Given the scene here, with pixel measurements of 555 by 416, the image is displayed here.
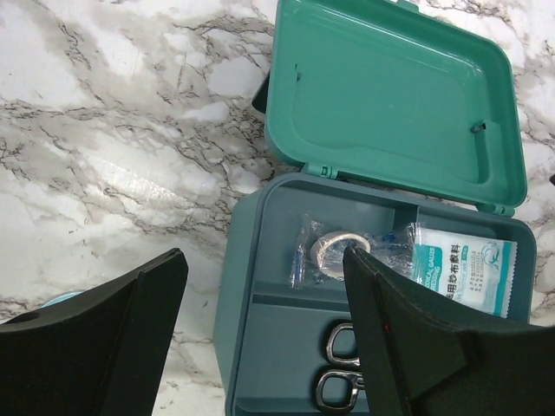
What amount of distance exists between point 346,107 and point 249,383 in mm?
204

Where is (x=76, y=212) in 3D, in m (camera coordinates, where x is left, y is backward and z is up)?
(0.167, -0.277, 0.000)

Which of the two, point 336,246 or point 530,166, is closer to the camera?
point 336,246

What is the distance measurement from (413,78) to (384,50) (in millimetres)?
34

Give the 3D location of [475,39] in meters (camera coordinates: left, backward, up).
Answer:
(-0.172, -0.296, 0.152)

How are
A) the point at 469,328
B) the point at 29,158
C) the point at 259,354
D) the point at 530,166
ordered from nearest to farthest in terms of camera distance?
the point at 469,328
the point at 259,354
the point at 29,158
the point at 530,166

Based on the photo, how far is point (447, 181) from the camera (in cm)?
25.7

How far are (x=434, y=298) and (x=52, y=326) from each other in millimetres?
88

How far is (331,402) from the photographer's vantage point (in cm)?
22.5

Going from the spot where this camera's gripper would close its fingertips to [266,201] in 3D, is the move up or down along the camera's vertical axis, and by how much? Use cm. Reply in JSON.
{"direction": "up", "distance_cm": 2.5}

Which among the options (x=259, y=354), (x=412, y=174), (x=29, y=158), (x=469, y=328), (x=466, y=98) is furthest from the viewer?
(x=466, y=98)

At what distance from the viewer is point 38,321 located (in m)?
0.07

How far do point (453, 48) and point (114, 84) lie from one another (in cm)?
30.0

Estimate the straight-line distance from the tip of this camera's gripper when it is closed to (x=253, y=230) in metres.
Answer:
0.05

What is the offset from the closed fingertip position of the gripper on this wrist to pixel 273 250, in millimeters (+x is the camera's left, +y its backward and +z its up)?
(-3, -62, -5)

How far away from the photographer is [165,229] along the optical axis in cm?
29.6

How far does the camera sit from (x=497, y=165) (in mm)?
278

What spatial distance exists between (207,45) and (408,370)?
0.31 meters

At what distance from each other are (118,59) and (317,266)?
24.3 cm

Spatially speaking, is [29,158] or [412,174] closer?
[412,174]

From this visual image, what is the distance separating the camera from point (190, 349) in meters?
0.30

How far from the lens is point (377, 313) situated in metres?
0.10

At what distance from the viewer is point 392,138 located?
0.26 metres

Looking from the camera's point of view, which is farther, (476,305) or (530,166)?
(530,166)

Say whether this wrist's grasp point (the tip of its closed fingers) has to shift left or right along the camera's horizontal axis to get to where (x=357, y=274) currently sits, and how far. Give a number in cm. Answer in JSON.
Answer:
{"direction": "right", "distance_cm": 3.6}

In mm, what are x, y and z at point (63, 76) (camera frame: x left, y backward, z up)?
(178, -276, 112)

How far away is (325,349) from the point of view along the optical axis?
0.22 metres
